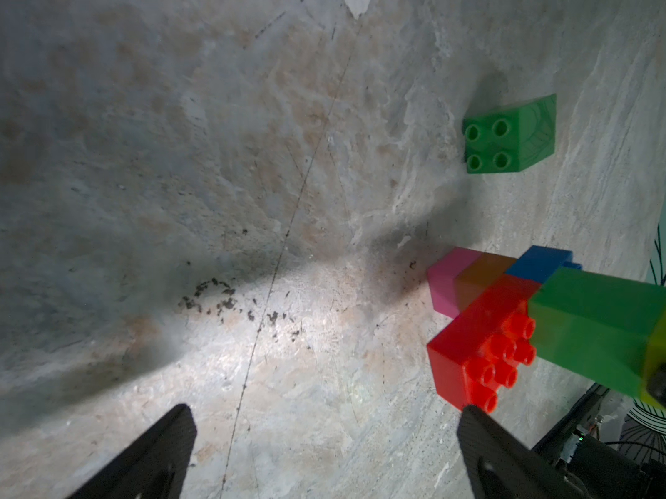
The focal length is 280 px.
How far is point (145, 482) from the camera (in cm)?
7.1
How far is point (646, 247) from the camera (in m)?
0.421
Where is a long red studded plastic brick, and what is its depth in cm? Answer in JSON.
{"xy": [479, 349], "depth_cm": 11.8}
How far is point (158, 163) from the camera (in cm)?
9.9
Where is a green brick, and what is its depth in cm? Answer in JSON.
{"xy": [510, 136], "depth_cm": 15.4}
